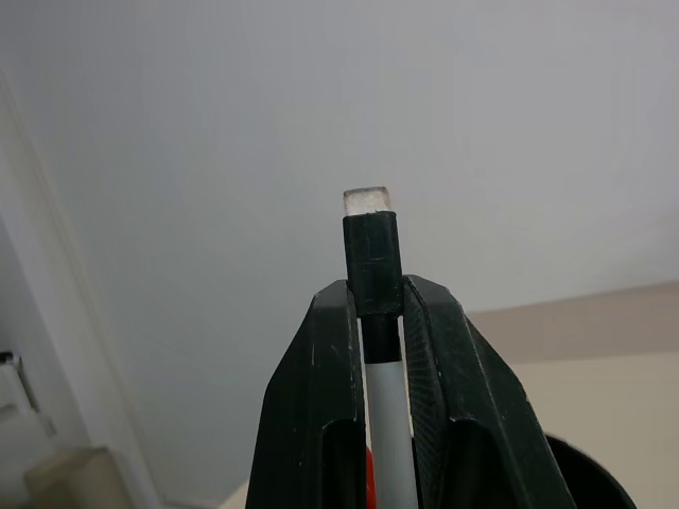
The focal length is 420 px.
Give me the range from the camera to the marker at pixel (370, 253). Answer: approx. 9.9 centimetres
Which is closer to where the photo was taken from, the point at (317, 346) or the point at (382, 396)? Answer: the point at (317, 346)
